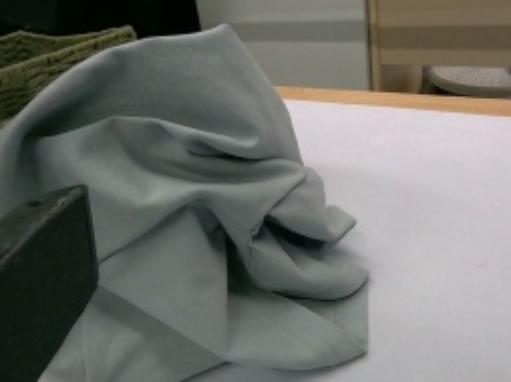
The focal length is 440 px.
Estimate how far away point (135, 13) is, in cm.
160.5
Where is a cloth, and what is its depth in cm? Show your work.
Position in the image: (206, 151)
Opposite edges: (101, 52), (227, 361)
Span in the image = √((227 − 101)² + (361 − 52)²) = 334 px
True span ≈ 16.6 cm
Distance from the camera = focal length × true span / span in the image = 440 × 16.6 / 334 = 21.9 cm
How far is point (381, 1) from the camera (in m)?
1.450
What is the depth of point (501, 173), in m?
0.340
